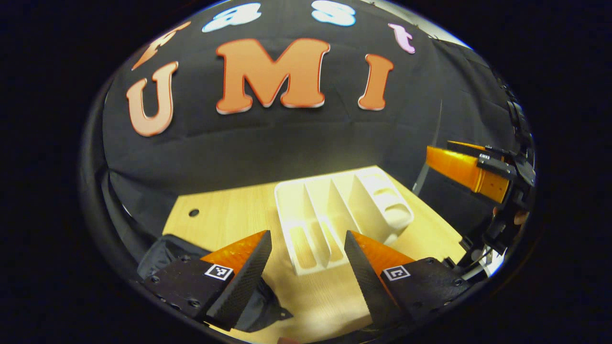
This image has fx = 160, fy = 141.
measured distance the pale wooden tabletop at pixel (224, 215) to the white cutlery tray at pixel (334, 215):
16.1 in
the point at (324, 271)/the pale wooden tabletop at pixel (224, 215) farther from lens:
the pale wooden tabletop at pixel (224, 215)
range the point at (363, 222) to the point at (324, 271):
7.9 in
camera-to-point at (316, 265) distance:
14.3 in
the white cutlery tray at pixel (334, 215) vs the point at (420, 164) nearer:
the white cutlery tray at pixel (334, 215)
